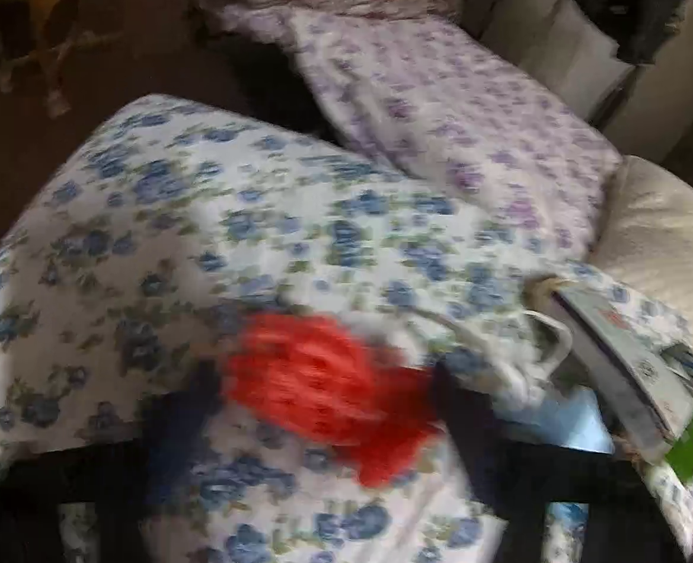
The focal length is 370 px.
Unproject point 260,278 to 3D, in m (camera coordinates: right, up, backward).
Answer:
(-0.034, 0.001, -0.144)

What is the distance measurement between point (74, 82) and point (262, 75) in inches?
27.33

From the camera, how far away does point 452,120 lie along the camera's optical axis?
0.535 m

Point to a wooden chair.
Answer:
[44,1]

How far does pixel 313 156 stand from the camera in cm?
18.4

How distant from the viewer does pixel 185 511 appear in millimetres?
94

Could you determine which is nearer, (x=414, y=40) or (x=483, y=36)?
(x=414, y=40)

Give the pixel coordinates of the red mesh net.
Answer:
[323, 386]

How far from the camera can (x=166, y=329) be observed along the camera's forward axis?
0.402 ft

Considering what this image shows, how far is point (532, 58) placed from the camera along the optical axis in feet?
3.396

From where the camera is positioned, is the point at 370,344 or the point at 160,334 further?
the point at 370,344

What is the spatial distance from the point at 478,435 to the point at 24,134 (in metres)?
1.259

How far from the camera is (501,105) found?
764 mm

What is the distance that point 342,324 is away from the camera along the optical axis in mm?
144

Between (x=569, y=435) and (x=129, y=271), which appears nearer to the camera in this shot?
(x=569, y=435)

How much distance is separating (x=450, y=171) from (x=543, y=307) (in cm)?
36.5

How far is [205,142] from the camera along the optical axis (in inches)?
6.65

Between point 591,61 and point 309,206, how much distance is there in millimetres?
1372

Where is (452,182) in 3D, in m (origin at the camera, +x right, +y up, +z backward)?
(0.150, 0.138, -0.488)
